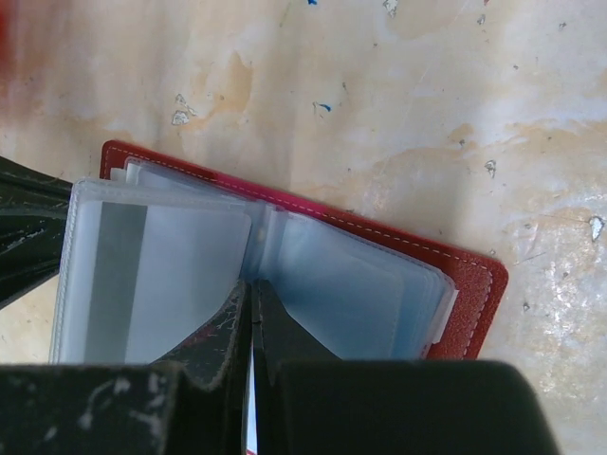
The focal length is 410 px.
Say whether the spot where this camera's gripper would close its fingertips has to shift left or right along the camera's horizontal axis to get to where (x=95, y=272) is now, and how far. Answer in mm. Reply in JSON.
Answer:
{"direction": "left", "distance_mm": 43}

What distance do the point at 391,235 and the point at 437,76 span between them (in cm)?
4.9

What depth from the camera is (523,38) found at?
0.12m

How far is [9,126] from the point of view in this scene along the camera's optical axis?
193 millimetres

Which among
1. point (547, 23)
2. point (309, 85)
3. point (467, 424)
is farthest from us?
point (309, 85)

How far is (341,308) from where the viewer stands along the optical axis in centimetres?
13.6

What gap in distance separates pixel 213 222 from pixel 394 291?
0.06 m

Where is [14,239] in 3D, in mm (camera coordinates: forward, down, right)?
(126, 4, -95)

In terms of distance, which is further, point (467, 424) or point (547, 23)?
point (547, 23)

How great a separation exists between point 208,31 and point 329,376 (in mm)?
147

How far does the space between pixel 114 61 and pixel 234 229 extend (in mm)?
92

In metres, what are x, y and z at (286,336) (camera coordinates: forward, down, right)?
(0.091, 0.024, -0.004)

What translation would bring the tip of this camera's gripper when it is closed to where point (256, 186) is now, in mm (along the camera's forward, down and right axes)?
(1, -36, 0)

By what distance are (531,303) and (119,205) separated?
12.2 cm

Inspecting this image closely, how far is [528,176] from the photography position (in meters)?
0.12

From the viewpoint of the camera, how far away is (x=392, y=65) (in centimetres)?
12.8

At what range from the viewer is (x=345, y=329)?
0.447 feet

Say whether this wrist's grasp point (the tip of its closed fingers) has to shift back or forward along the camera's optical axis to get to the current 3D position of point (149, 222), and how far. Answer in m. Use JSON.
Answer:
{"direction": "back", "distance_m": 0.027}

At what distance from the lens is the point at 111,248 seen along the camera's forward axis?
0.378 ft

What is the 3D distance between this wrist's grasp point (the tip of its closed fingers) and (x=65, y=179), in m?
0.11

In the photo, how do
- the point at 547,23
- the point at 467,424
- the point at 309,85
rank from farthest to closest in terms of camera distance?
the point at 309,85, the point at 547,23, the point at 467,424

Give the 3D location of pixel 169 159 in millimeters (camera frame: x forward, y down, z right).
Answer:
(161, -27, -54)

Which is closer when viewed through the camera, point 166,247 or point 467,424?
point 467,424

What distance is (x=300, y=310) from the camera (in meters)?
0.14

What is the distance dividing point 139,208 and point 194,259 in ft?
0.09

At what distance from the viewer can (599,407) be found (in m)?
0.12
